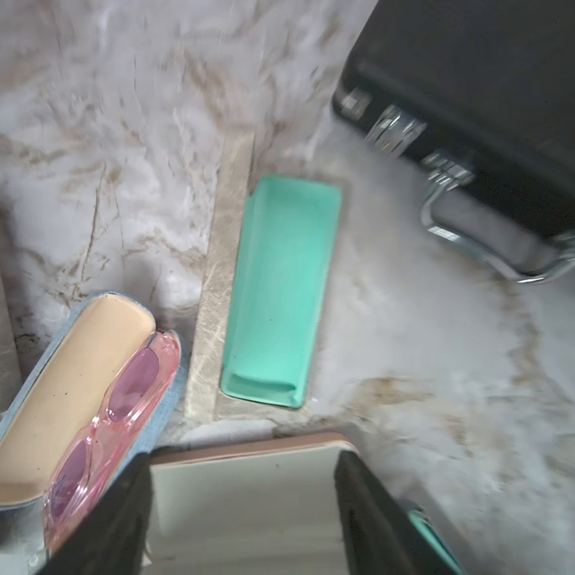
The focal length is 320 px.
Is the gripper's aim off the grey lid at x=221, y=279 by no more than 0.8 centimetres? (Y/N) N
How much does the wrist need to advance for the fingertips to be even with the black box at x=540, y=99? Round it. 17 centimetres in the pointing direction.
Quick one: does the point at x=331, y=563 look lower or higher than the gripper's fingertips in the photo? The point at x=331, y=563 is lower in the photo.
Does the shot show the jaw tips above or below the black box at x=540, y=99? The jaw tips appear below the black box at x=540, y=99 in the shot.
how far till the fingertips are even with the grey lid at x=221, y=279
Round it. Approximately 10 centimetres.
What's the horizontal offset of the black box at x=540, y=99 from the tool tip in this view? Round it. It comes to 18 centimetres right.
